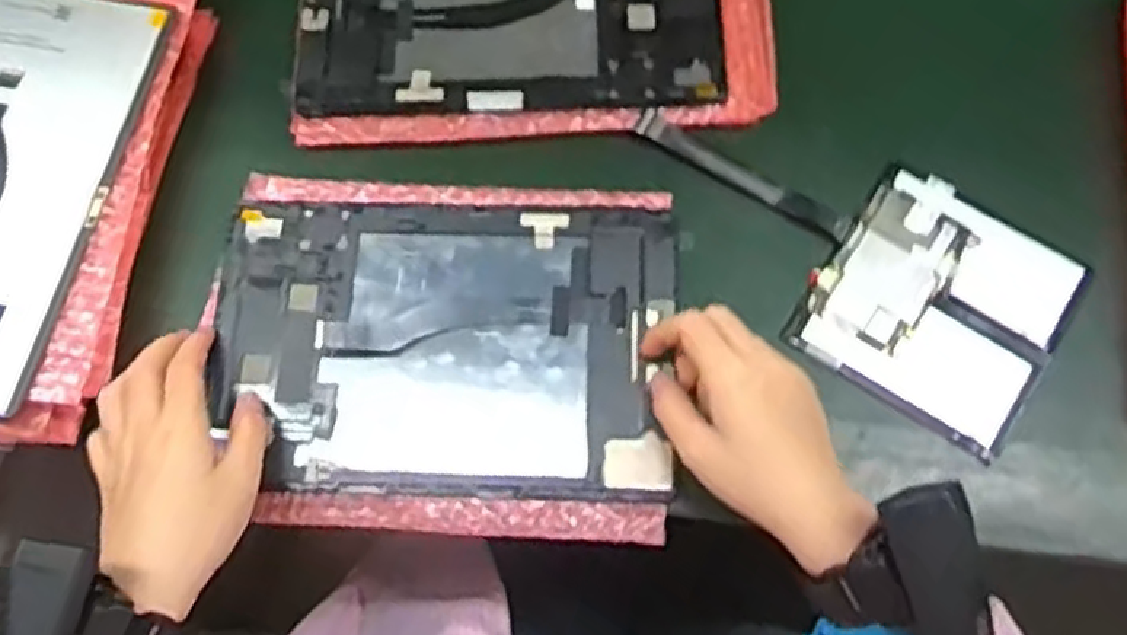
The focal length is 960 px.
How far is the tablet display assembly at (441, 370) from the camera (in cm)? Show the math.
Endpoints: (219, 297), (674, 309)
Actual size ≈ 24.6 cm
Size in pixels = √((674 - 219)² + (309 - 297)²) = 455 px
Depth = focal length × actual size / size in pixels = 960 × 24.6 / 455 = 51.9 cm
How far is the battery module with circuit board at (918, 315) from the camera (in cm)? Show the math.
Endpoints: (839, 241), (1046, 367)
Actual size ≈ 13.4 cm
Size in pixels = √((1046 - 839)² + (367 - 241)²) = 242 px
Depth = focal length × actual size / size in pixels = 960 × 13.4 / 242 = 53.2 cm
